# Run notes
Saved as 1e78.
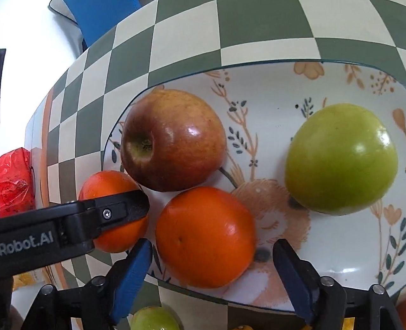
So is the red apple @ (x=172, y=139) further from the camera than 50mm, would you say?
yes

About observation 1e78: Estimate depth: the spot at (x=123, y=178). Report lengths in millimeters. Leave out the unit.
128

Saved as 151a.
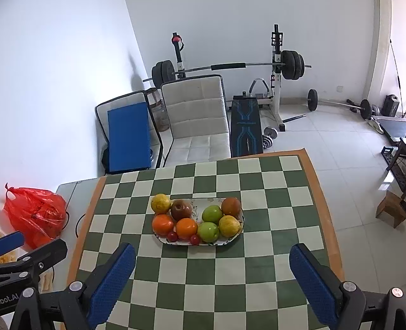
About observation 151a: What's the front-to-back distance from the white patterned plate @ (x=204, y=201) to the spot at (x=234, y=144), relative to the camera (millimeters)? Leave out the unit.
1088

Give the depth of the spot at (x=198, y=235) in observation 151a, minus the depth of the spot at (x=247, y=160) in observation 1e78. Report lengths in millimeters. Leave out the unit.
364

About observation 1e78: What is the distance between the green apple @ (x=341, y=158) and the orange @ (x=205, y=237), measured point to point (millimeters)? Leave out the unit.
68

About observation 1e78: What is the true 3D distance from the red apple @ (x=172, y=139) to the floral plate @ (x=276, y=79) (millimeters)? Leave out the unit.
74

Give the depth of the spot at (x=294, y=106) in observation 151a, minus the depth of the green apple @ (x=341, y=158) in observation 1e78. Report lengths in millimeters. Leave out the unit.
2213

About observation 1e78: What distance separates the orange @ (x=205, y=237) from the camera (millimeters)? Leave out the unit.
85

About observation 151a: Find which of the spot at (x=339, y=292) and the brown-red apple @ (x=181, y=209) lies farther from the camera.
brown-red apple @ (x=181, y=209)

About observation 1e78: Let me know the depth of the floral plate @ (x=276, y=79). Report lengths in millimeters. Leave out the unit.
106

